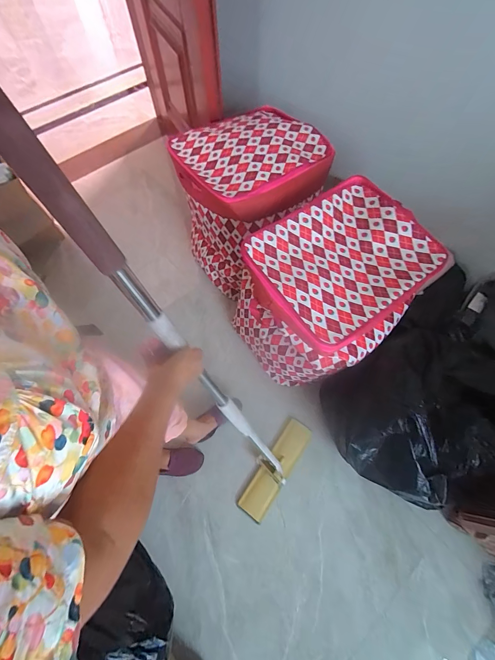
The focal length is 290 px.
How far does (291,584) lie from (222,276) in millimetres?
1123

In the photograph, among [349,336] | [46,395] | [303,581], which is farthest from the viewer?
[303,581]

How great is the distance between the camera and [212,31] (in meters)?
0.952

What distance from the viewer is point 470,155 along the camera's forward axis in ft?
2.555

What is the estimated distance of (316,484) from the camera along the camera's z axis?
1033 mm

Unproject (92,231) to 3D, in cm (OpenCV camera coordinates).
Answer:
(-15.3, -9.8, 28.9)

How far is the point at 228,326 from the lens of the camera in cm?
132.1

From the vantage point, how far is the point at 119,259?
0.320m

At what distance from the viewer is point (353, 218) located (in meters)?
0.905

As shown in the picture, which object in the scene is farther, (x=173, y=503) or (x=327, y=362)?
(x=173, y=503)

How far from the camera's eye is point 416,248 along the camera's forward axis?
85.7 cm

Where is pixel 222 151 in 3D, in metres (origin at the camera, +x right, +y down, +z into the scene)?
(-0.085, -0.611, 1.001)

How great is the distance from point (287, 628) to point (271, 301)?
0.974 m

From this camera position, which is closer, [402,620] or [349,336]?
[349,336]

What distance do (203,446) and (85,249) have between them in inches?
37.99

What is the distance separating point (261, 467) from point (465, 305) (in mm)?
931

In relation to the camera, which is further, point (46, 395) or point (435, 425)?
point (435, 425)

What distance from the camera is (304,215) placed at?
34.65 inches

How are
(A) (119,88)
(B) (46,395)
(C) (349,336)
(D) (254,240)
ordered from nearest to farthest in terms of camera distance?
(B) (46,395) → (C) (349,336) → (D) (254,240) → (A) (119,88)

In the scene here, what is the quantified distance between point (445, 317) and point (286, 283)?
67.7 centimetres

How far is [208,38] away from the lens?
98.4 cm

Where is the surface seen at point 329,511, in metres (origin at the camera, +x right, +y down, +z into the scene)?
(0.279, 0.621, 1.000)

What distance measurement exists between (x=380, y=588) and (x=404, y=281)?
951mm
